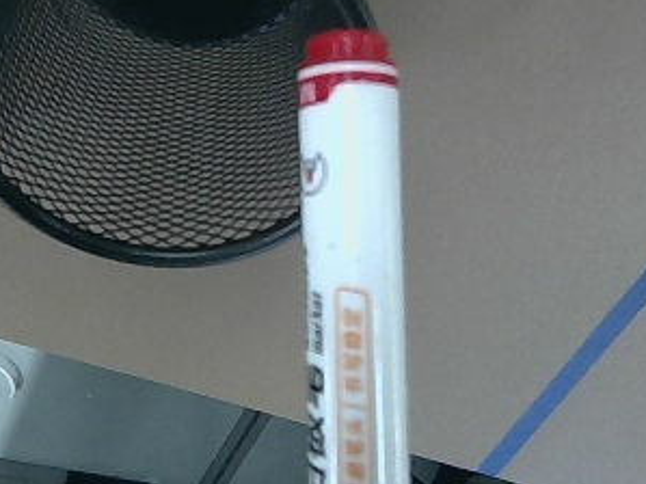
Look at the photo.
How far is it from the surface at (x=629, y=240) over to the surface at (x=221, y=463)? Answer: 129.5 centimeters
Compute the norm of the vector from the surface at (x=340, y=204) to the surface at (x=564, y=44). Answer: 19.6 centimeters
In terms of distance to the camera, which is greater: the surface at (x=340, y=204) or the surface at (x=221, y=463)? Answer: the surface at (x=221, y=463)
Kindly provide the distance between the surface at (x=46, y=132) and the surface at (x=50, y=154). Answer: 0.6 centimeters
I want the one farther from the camera, the surface at (x=629, y=240) or the surface at (x=46, y=132). Answer: the surface at (x=629, y=240)
How much farther into the scene does the surface at (x=251, y=277) lie than the surface at (x=50, y=154)? Answer: 13.0 centimeters
